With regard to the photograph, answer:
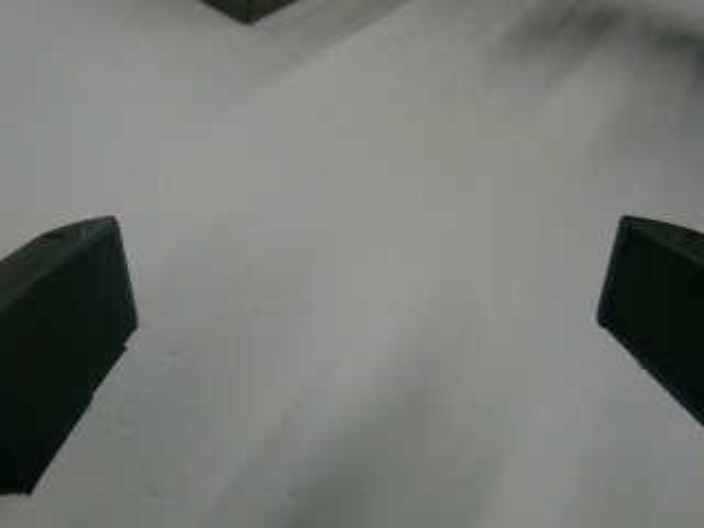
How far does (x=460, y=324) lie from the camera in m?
0.175

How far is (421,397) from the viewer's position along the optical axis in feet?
0.510

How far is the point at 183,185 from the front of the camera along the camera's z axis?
189mm

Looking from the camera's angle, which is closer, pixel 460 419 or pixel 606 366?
pixel 460 419

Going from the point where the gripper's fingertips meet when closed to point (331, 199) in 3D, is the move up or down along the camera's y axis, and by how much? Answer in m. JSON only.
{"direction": "up", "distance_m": 0.022}

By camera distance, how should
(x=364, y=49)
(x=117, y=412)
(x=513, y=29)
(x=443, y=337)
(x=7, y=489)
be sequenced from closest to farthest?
(x=7, y=489)
(x=117, y=412)
(x=443, y=337)
(x=364, y=49)
(x=513, y=29)

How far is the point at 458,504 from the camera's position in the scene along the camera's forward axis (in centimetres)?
13.8

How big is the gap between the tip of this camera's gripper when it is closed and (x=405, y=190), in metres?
0.109

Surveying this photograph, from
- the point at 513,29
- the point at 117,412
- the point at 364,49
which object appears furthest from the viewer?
the point at 513,29

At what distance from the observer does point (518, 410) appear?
0.159 meters

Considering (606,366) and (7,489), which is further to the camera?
(606,366)

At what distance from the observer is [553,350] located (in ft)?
0.578

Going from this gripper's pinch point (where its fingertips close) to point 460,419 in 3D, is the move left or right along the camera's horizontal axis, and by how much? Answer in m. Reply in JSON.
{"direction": "right", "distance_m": 0.032}

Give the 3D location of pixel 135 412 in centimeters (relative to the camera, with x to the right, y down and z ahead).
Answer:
(-6.2, 4.3, 13.6)

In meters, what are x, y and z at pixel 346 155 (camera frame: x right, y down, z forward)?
(-0.003, -0.050, 0.217)

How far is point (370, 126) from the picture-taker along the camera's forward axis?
0.233m

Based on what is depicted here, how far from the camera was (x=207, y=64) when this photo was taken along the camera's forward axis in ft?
0.778

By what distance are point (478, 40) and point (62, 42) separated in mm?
236

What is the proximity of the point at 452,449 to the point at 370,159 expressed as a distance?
0.129 m

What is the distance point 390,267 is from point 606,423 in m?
0.092

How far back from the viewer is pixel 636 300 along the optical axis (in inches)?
3.07

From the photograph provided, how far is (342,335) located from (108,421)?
7.5cm

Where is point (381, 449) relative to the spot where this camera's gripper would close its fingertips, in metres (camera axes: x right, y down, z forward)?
(0.006, 0.060, 0.035)

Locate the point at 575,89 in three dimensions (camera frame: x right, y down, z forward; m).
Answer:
(0.136, -0.107, 0.292)

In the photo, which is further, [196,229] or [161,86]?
[161,86]

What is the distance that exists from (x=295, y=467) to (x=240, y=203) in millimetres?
102

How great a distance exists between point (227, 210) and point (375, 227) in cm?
5.9
